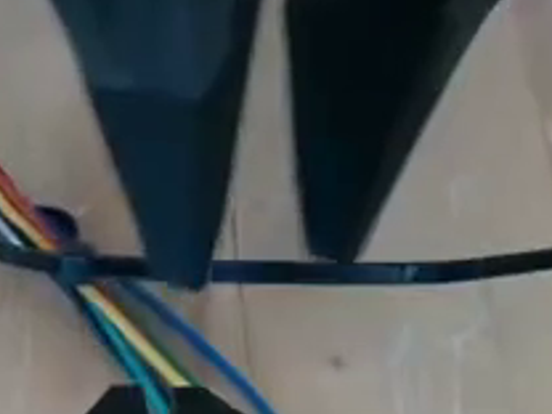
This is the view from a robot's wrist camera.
For this image, determine the depth of the spot at column 391, row 19. In millimeters, please. Roughly is fine. Number only. 176
Can you tell me whether the spot at column 173, row 149 or the spot at column 295, row 22 is closer to the camera? spot at column 173, row 149
I want to know how far the spot at column 333, row 134 is from the camera. In millimeters, please. Roughly is fine. Number only. 182
Could you estimate how far the spot at column 508, row 72 is from the camera (millimeters)? Roughly is fine. Number only. 266
Give me the range from the camera to the spot at column 420, row 378. In millimeters, please. Roughly is fine. Number only. 203
Estimate the distance from the camera to the spot at column 479, row 303. In millimeters, please. Roughly is fine. Number only. 220
